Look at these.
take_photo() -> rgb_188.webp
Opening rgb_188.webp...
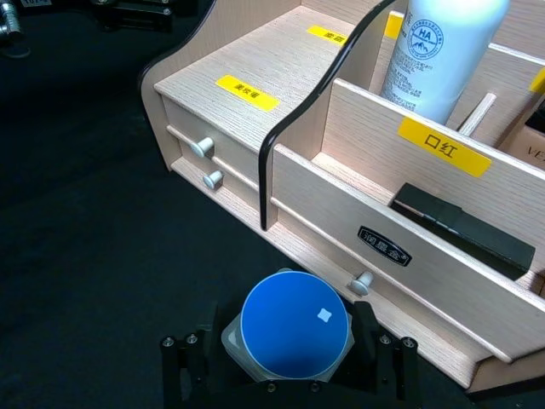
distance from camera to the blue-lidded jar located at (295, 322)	165 millimeters.
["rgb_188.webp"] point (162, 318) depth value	219 millimeters.
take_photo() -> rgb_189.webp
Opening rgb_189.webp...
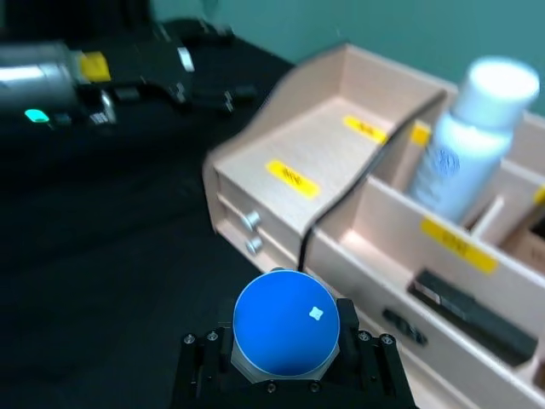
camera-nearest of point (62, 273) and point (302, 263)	Point (302, 263).
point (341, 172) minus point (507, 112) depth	109 millimeters.
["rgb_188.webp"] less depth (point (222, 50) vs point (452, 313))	Point (452, 313).
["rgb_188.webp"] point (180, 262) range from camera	242 millimeters.
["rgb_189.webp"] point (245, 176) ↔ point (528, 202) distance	204 millimeters.
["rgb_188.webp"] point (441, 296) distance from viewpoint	171 millimeters.
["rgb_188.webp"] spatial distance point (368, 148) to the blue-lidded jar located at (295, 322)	118 millimeters.
